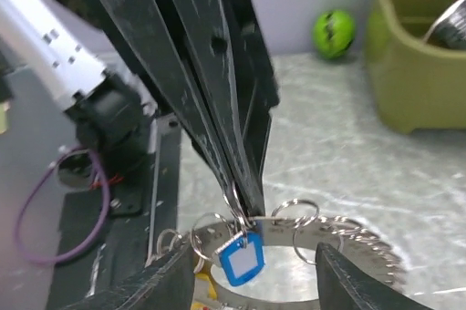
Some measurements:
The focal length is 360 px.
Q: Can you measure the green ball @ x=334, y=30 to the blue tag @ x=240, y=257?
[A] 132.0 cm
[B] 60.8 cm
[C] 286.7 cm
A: B
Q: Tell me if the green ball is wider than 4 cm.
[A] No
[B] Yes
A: B
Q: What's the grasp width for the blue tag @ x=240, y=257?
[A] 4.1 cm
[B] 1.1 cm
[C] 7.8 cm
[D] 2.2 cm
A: D
